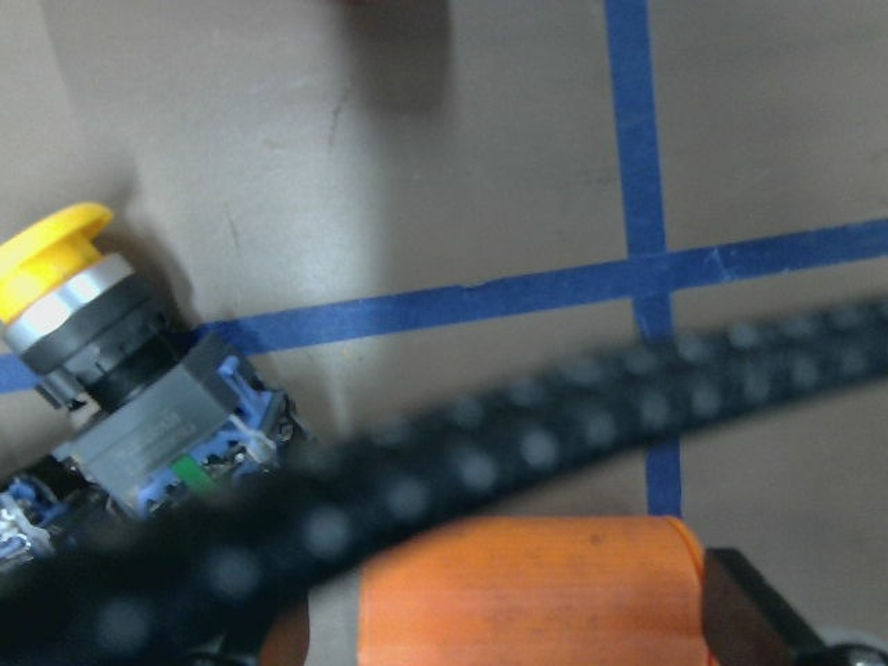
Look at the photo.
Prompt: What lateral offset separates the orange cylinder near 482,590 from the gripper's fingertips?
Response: Left by 0.5 cm.

